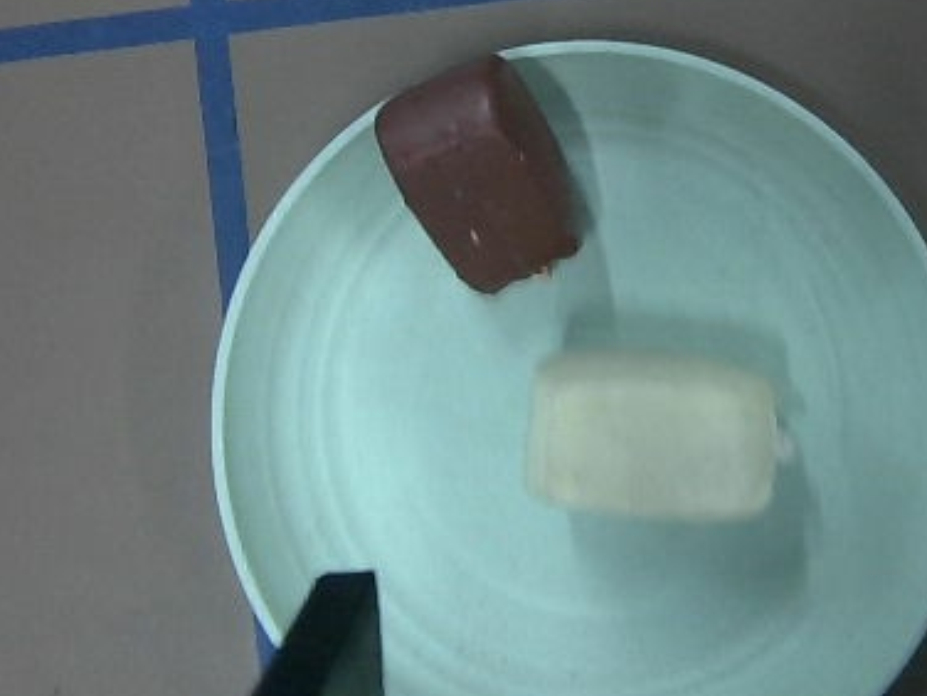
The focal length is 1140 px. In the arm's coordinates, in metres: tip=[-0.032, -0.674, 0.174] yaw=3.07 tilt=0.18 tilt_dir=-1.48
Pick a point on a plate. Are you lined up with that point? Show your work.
Plate: at (558, 638)
Where the gripper would land: (704, 450)
Gap right in the picture ≈ -0.041 m
Gap up in the picture ≈ -0.058 m
Picture right, in the arm's axes = (cos(yaw), sin(yaw)) = (cos(3.07), sin(3.07)) = (-0.997, 0.072)
Picture up, in the arm's axes = (-sin(yaw), cos(yaw)) = (-0.072, -0.997)
Move = gap right · picture right + gap up · picture up = -0.041 · (-0.997, 0.072) + (-0.058) · (-0.072, -0.997) = (0.045, 0.055) m
Target = tip + move = (-0.032, -0.674) + (0.045, 0.055) = (0.013, -0.619) m
Length of the move = √(0.045² + 0.055²) = 0.071 m
Lined up (within 0.02 m)? 0.071 ≥ 0.02, so no
